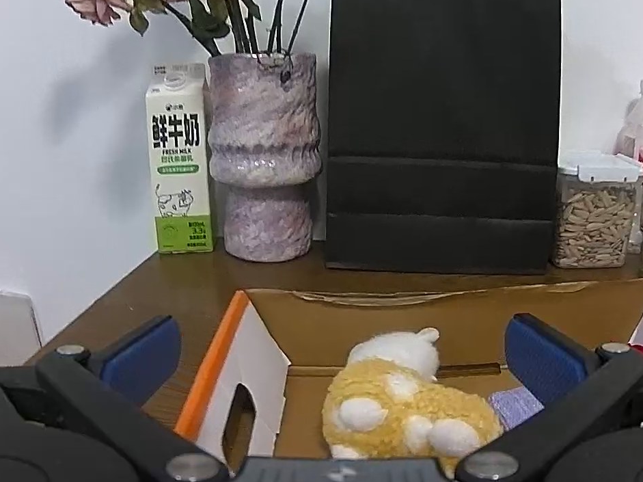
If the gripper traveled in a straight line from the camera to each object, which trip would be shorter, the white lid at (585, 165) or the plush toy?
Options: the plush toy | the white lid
the plush toy

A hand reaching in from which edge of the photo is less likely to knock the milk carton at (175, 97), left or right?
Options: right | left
right

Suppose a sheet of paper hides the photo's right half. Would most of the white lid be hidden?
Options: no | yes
yes

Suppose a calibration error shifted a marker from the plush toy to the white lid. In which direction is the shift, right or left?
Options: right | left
right

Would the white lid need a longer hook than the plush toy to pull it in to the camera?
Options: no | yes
yes

